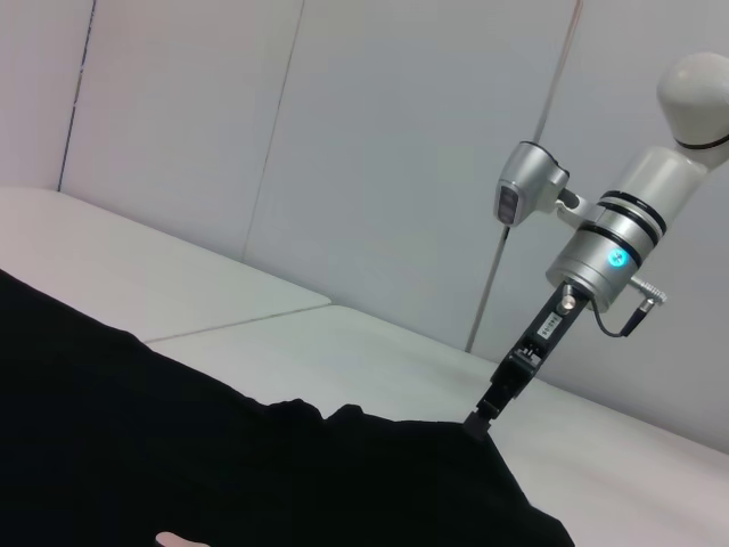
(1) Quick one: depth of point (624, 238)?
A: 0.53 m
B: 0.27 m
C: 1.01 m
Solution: A
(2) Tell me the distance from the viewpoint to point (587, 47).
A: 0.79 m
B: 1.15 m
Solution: A
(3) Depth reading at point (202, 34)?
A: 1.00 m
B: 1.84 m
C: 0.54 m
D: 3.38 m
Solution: A
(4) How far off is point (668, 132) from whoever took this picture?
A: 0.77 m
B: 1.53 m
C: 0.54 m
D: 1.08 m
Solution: A
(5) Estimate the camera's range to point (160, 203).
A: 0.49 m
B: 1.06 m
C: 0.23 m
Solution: B
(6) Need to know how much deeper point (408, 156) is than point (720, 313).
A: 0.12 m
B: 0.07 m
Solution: A
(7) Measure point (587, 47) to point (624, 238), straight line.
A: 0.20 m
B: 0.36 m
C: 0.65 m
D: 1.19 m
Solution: B
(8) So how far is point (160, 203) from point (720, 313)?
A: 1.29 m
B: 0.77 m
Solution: B
